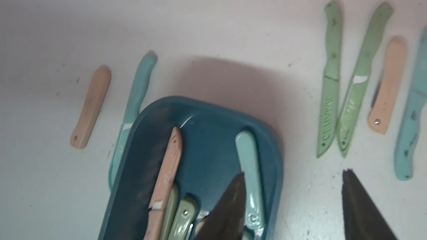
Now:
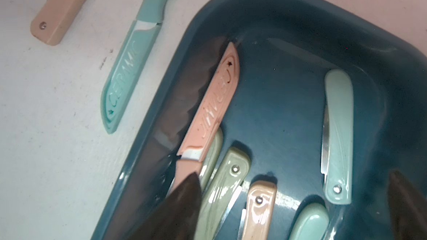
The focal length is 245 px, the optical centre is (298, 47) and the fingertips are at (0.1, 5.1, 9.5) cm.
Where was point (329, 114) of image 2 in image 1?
[241, 165]
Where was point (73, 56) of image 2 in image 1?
[93, 152]
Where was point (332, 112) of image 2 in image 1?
[242, 163]
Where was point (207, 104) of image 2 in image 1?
[163, 170]
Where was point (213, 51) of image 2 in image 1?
[164, 135]
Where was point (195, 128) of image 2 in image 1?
[158, 188]
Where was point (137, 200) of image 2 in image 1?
[128, 236]
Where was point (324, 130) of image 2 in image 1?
[239, 176]
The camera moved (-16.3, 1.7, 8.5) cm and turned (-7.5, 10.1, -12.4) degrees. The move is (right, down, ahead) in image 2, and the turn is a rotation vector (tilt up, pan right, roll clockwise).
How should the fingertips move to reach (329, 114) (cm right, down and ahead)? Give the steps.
In image 1: (241, 165)
Lens distortion: small
Without the rotation = (241, 165) rotated by (7.5, -10.1, 12.4) degrees = (176, 115)
Disparity in x = 176 - 329 = -153 px
Pixels from centre = 176 - 298 = -122 px
Depth = (focal length × move right - pixels from centre × move ahead) / disparity = (245 × (-16.3) - (-122) × 8.5) / (-153) = (-3993.5 - (-1037)) / (-153) = -2956.5 / (-153) = 19.3 cm
Right of the camera ≈ 2.4 cm
Down from the camera ≈ 5.0 cm
Offset = (right, down, depth) - fingertips = (2.4, 5.0, 19.3) - (0.1, 5.1, 9.5) = (2.3, -0.1, 9.8) cm
Between the fingers? no
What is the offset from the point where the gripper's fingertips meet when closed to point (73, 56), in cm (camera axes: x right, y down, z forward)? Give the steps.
In image 1: (93, 152)
Lens distortion: small
Without the rotation = (93, 152) rotated by (7.5, -10.1, 12.4) degrees = (-2, 75)
Disparity in x = -2 - 73 = -75 px
Pixels from centre = -2 - 298 = -300 px
Depth = (focal length × move right - pixels from centre × move ahead) / disparity = (245 × (-16.3) - (-300) × 8.5) / (-75) = (-3993.5 - (-2550)) / (-75) = -1443.5 / (-75) = 19.2 cm
Right of the camera = (x - centre x) × depth / focal length = (73 - 298) × 19.2 / 245 = -17.6 cm
Down from the camera = (y - centre y) × depth / focal length = (56 - 47) × 19.2 / 245 = 0.7 cm
Offset = (right, down, depth) - fingertips = (-17.6, 0.7, 19.2) - (0.1, 5.1, 9.5) = (-17.7, -4.4, 9.7) cm
Between the fingers? no
